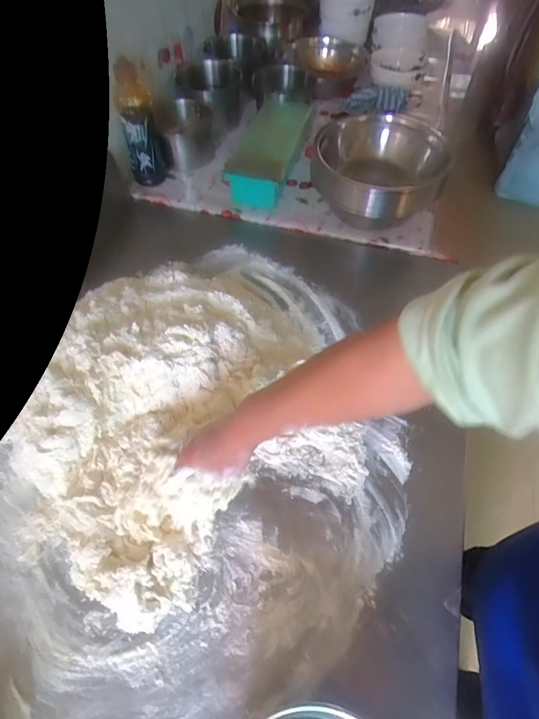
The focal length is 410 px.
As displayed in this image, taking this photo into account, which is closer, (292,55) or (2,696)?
(2,696)

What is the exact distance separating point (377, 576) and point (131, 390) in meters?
0.383

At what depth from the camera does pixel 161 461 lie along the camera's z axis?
0.471 m

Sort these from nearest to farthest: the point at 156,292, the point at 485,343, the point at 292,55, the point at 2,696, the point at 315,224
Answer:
the point at 485,343
the point at 2,696
the point at 156,292
the point at 315,224
the point at 292,55

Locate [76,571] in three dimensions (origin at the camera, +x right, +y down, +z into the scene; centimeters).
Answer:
(-21.8, 23.9, 46.6)

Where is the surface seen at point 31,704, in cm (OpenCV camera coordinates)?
(-23.9, 34.6, 41.4)

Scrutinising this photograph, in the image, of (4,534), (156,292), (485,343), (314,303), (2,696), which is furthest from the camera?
(314,303)

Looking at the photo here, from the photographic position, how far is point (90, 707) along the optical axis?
0.415 metres

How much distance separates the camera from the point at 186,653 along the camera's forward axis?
1.439 feet

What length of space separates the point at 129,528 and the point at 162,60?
92.9cm

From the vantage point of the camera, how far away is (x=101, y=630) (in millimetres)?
449

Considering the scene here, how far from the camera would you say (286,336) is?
656 millimetres

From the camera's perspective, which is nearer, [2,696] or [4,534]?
[2,696]

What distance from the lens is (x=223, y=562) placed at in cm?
48.6

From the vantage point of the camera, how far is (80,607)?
0.461 metres

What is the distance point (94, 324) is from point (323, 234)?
0.450 m

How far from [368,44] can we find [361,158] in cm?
61.7

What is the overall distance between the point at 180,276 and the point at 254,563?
440 millimetres

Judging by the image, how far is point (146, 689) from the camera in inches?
16.65

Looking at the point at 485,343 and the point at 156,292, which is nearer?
the point at 485,343

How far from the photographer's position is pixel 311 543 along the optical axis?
50.6 centimetres

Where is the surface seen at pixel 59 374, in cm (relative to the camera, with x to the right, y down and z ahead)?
(-28.4, 2.0, 55.8)

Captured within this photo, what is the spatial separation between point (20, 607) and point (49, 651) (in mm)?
58
